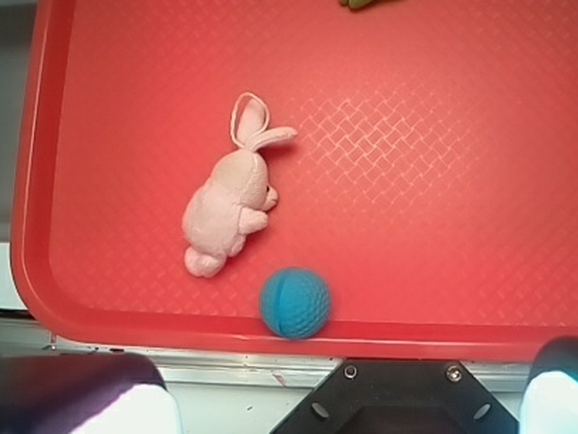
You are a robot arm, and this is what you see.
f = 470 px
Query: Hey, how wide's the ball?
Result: about 0.042 m
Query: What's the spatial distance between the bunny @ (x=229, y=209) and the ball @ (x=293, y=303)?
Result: about 0.068 m
